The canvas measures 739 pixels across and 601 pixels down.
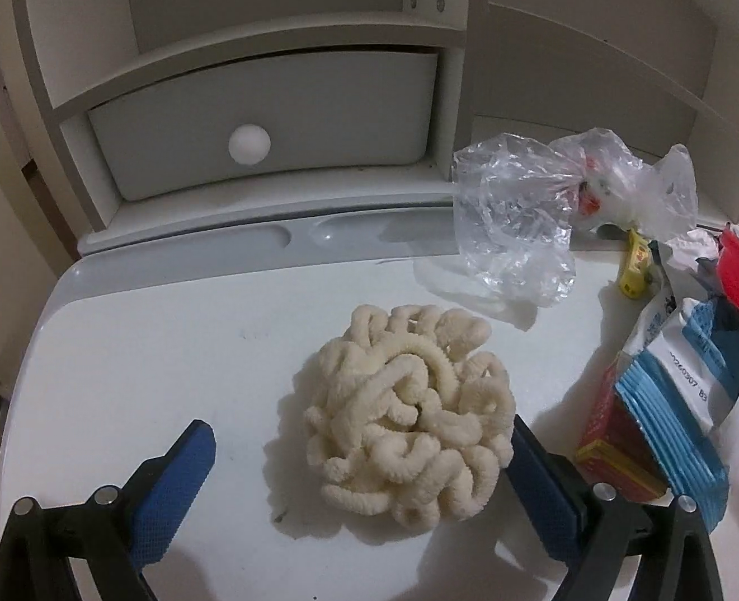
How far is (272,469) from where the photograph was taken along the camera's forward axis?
134 mm

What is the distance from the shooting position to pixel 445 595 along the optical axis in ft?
0.321

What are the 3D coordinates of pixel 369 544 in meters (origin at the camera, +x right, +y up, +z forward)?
(0.001, -0.098, 0.114)

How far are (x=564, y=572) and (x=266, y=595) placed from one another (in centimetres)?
13.0

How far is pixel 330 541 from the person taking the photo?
11.4 centimetres

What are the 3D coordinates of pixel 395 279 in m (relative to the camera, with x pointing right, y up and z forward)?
(0.016, 0.013, 0.208)

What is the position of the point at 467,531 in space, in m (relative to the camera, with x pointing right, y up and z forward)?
(0.043, -0.096, 0.116)

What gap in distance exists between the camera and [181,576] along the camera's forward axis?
0.096m

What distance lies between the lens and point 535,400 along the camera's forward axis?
0.154 m

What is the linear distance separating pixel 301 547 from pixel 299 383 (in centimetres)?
7.8

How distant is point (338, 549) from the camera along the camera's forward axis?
11.2 cm

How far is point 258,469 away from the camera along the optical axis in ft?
0.438

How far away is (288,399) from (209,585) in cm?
9.9

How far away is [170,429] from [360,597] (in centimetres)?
12.0

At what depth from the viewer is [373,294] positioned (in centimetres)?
20.1

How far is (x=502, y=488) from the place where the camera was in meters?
0.127
